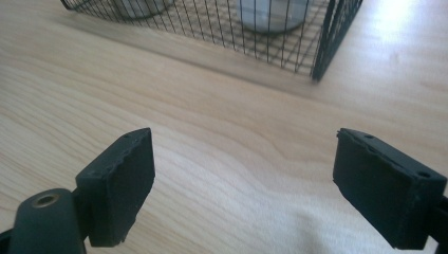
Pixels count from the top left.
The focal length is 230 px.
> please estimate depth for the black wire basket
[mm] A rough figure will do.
237
